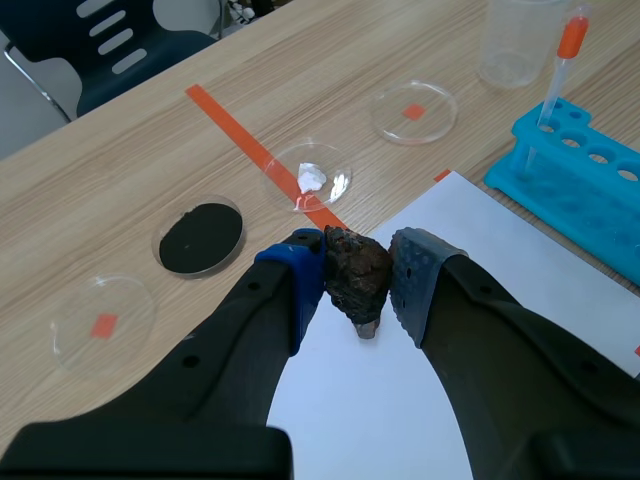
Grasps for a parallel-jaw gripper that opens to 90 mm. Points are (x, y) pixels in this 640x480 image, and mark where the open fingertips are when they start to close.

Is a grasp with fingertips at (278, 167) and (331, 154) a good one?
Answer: No

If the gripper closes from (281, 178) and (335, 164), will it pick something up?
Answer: Yes

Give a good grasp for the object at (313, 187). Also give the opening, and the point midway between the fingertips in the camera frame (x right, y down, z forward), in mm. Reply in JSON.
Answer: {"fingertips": [[288, 184], [335, 176]], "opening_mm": 47, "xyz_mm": [-11, -66, 387]}

